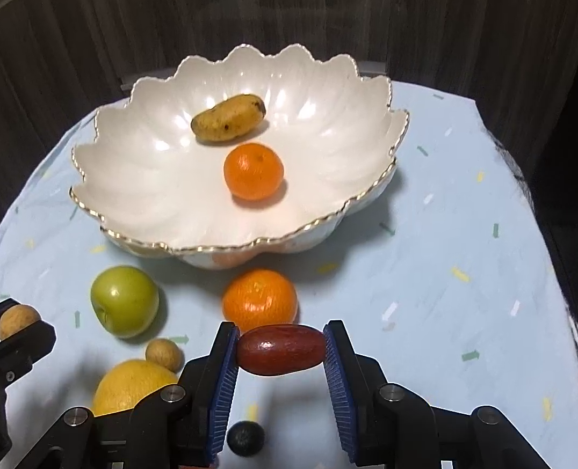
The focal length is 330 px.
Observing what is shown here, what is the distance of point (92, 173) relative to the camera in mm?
243

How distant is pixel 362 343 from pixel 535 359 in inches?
4.93

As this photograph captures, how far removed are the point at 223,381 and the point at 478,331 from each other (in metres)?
0.18

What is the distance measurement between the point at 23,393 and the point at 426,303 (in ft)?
1.00

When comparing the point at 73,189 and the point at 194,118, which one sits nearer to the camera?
the point at 73,189

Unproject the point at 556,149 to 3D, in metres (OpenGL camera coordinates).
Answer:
(0.580, 0.188, -0.527)

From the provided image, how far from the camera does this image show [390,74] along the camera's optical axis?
0.57 m

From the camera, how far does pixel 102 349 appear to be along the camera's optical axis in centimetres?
19.7

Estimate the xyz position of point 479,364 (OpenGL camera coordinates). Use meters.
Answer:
(0.121, -0.081, -0.173)

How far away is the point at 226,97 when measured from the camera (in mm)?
345

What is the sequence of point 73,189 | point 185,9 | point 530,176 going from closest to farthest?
point 73,189, point 185,9, point 530,176

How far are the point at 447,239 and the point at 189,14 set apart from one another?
591 millimetres

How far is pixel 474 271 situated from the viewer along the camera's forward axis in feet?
0.70

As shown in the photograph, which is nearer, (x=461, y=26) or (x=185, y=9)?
(x=461, y=26)

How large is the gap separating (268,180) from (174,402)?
0.20m

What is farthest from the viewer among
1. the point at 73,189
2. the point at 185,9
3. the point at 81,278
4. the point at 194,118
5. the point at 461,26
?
the point at 185,9

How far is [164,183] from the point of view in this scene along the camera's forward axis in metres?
0.29

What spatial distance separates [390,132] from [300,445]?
22.2 centimetres

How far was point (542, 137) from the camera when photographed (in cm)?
56.4

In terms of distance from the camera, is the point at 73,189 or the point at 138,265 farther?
the point at 138,265

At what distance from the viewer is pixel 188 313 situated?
21.5 centimetres

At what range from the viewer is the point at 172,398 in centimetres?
6.9

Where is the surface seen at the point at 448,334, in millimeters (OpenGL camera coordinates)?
(103, -64, -189)
